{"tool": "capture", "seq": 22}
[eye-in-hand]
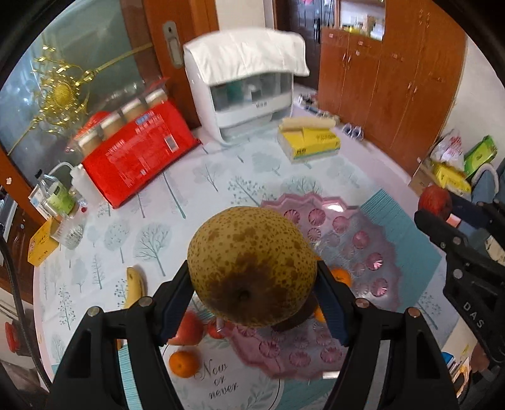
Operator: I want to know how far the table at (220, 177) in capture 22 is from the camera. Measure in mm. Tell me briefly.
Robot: Around 441 mm.
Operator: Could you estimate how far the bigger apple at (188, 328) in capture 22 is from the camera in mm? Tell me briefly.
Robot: The depth is 219 mm.
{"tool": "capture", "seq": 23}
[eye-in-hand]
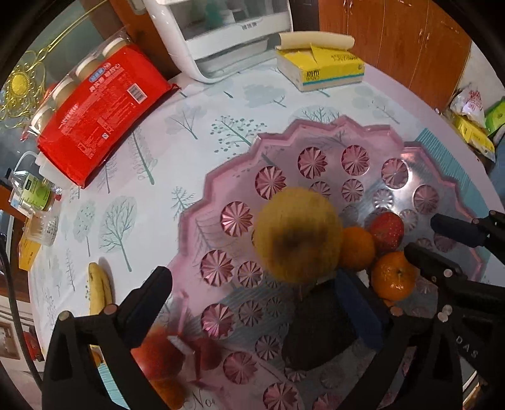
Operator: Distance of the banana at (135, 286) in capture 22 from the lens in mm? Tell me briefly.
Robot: It's roughly 281 mm from the lens.
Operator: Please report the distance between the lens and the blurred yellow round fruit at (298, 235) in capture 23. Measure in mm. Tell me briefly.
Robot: The depth is 117 mm.
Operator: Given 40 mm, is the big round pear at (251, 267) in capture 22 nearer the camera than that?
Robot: Nope.
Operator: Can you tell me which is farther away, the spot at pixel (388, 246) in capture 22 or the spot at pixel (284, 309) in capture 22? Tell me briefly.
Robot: The spot at pixel (388, 246) in capture 22.
